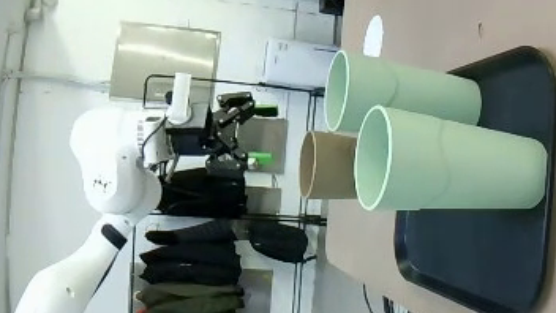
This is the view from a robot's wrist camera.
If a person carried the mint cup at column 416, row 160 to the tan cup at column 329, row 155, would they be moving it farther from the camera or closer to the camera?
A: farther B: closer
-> A: farther
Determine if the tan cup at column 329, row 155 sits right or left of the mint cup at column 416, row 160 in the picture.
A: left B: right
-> A: left
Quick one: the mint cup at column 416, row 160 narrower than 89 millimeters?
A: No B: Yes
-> B: Yes
